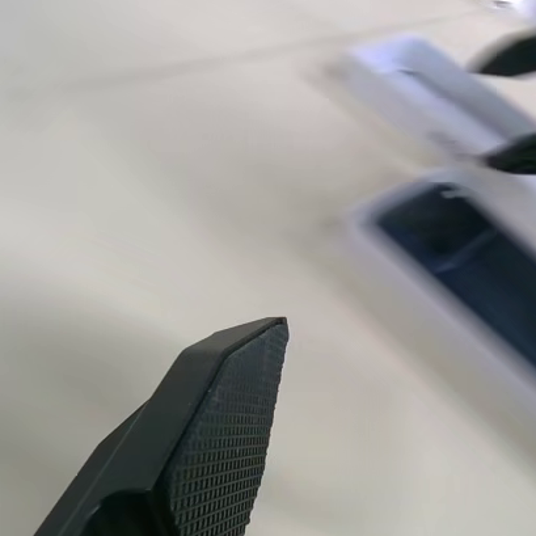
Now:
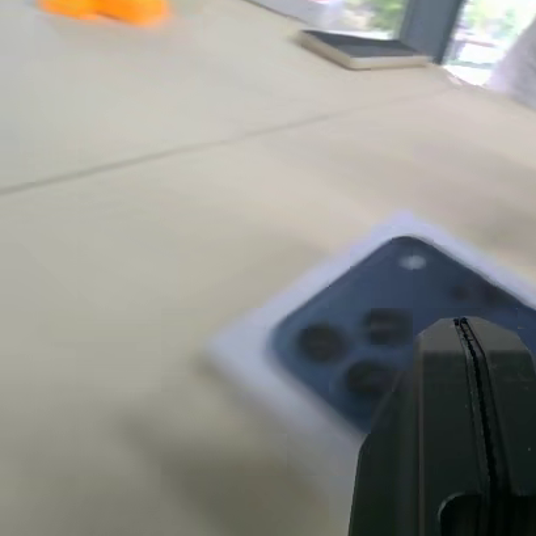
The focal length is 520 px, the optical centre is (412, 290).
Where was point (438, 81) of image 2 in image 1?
[468, 2]
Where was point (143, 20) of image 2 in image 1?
out of view
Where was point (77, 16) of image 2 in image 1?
out of view
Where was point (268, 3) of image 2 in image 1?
out of view
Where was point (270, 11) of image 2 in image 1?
out of view
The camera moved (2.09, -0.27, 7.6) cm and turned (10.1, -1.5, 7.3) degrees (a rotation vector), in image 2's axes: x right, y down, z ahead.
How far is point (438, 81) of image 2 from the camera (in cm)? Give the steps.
Match in image 1: (468, 2)
Lens distortion: too large to triangulate
Depth by eye ≈ 56.2 cm
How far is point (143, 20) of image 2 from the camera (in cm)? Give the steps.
Match in image 1: out of view, so can't triangulate
Depth by eye ≈ 38.0 cm
